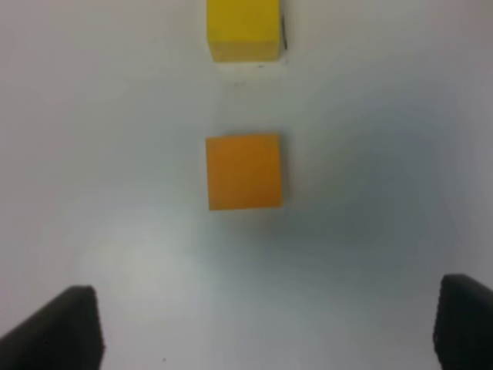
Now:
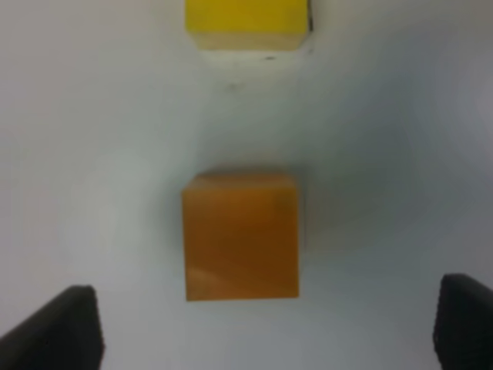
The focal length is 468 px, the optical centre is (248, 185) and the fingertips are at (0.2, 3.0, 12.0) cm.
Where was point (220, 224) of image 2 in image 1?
[231, 160]
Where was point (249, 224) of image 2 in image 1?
[249, 159]
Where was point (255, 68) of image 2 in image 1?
[250, 73]
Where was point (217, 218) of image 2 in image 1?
[229, 156]
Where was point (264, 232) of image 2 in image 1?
[259, 163]
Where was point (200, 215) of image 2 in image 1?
[218, 154]
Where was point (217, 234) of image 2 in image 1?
[229, 166]
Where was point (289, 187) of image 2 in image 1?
[274, 134]
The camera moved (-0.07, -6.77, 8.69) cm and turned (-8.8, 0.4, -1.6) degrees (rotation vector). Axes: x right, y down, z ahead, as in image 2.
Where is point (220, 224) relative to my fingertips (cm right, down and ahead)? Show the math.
Match in image 1: (231, 160)
Lens distortion: small
With the camera's turn undone = (231, 160) rotated by (8.8, -0.4, 1.6) degrees = (229, 86)
Shift in y = 86 - 224 = -138 px
Pixels from centre = 86 - 185 = -99 px
Depth = (focal length × move down - pixels from centre × move ahead) / shift = (468 × (-6.77) - (-99) × 8.69) / (-138) = (-3168.36 - (-860.31)) / (-138) = -2308.05 / (-138) = 16.7 cm
Right of the camera = (x - centre x) × depth / focal length = (220 - 248) × 16.7 / 468 = -1.0 cm
Down from the camera = (y - centre y) × depth / focal length = (224 - 185) × 16.7 / 468 = 1.4 cm
From the fingertips = (right, down, depth) - fingertips = (-1.0, 1.4, 16.7) - (0.2, 3.0, 12.0) = (-1.2, -1.6, 4.7) cm
Between the fingers? no
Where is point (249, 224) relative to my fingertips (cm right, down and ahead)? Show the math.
Match in image 1: (249, 159)
Lens distortion: small
With the camera's turn undone = (249, 159) rotated by (8.8, -0.4, 1.6) degrees = (247, 86)
Shift in y = 86 - 224 = -138 px
Pixels from centre = 86 - 185 = -99 px
Depth = (focal length × move down - pixels from centre × move ahead) / shift = (468 × (-6.77) - (-99) × 8.69) / (-138) = (-3168.36 - (-860.31)) / (-138) = -2308.05 / (-138) = 16.7 cm
Right of the camera = (x - centre x) × depth / focal length = (249 - 248) × 16.7 / 468 = 0.0 cm
Down from the camera = (y - centre y) × depth / focal length = (224 - 185) × 16.7 / 468 = 1.4 cm
From the fingertips = (right, down, depth) - fingertips = (0.0, 1.4, 16.7) - (0.2, 3.0, 12.0) = (-0.2, -1.6, 4.7) cm
Between the fingers? no
